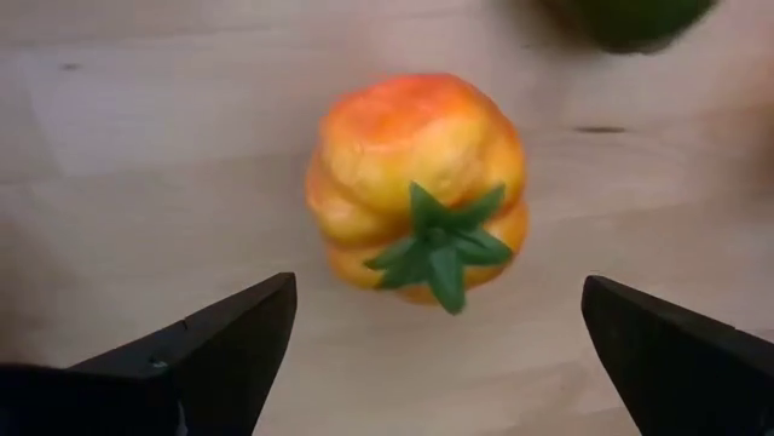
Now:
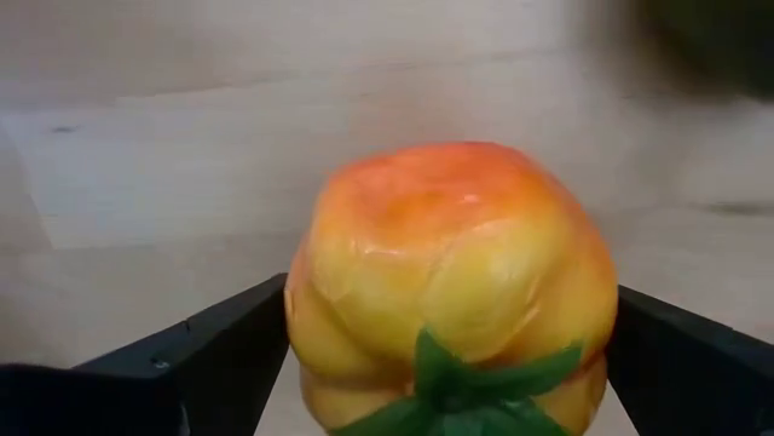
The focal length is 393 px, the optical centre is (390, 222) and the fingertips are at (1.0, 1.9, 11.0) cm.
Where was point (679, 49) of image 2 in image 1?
[558, 13]
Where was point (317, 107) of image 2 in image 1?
[289, 53]
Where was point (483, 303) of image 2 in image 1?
[445, 167]
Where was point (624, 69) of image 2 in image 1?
[521, 26]
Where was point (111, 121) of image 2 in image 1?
[115, 60]
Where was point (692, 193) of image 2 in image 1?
[574, 117]
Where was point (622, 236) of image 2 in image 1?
[526, 150]
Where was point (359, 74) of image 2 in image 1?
[323, 27]
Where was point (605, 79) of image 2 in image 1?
[507, 33]
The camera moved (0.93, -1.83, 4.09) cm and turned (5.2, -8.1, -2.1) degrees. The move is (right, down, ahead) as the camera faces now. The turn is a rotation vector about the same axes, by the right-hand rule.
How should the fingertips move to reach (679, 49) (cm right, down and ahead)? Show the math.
Same point in image 1: (558, 13)
Lens distortion: small
With the camera's turn undone = (558, 13) rotated by (-5.2, 8.1, 2.1) degrees = (626, 51)
Parallax in x = 626 - 679 = -53 px
Pixels from centre = 626 - 390 = 236 px
Depth = (focal length × move right - pixels from centre × move ahead) / parallax = (393 × 0.93 - 236 × 4.09) / (-53) = (365.49 - 965.24) / (-53) = -599.75 / (-53) = 11.3 cm
Right of the camera = (x - centre x) × depth / focal length = (679 - 390) × 11.3 / 393 = 8.3 cm
Down from the camera = (y - centre y) × depth / focal length = (49 - 222) × 11.3 / 393 = -5.0 cm
From the fingertips = (right, down, depth) - fingertips = (8.3, -5.0, 11.3) - (1.0, 1.9, 11.0) = (7.3, -6.9, 0.3) cm
Between the fingers? no
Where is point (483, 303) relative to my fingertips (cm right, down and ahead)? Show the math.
Same point in image 1: (445, 167)
Lens distortion: small
With the camera's turn undone = (445, 167) rotated by (-5.2, 8.1, 2.1) degrees = (504, 205)
Parallax in y = 205 - 303 = -98 px
Pixels from centre = 205 - 222 = -17 px
Depth = (focal length × move down - pixels from centre × move ahead) / parallax = (393 × (-1.83) - (-17) × 4.09) / (-98) = (-719.19 - (-69.53)) / (-98) = -649.66 / (-98) = 6.6 cm
Right of the camera = (x - centre x) × depth / focal length = (483 - 390) × 6.6 / 393 = 1.6 cm
Down from the camera = (y - centre y) × depth / focal length = (303 - 222) × 6.6 / 393 = 1.4 cm
From the fingertips = (right, down, depth) - fingertips = (1.6, 1.4, 6.6) - (1.0, 1.9, 11.0) = (0.6, -0.5, -4.4) cm
Between the fingers? no
